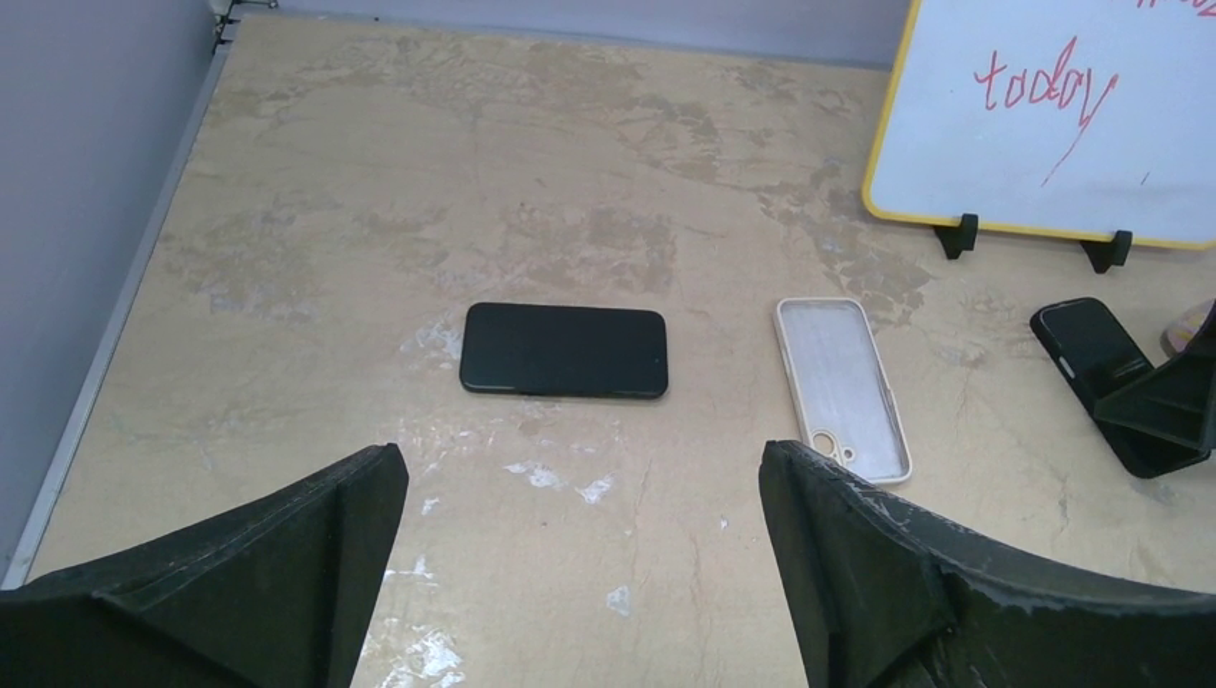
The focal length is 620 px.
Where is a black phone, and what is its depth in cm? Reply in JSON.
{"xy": [542, 350], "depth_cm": 43.9}
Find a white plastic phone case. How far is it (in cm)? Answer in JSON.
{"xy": [829, 351], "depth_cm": 47.9}
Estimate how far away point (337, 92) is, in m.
0.537
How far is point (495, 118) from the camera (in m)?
0.547
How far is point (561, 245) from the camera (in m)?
0.492
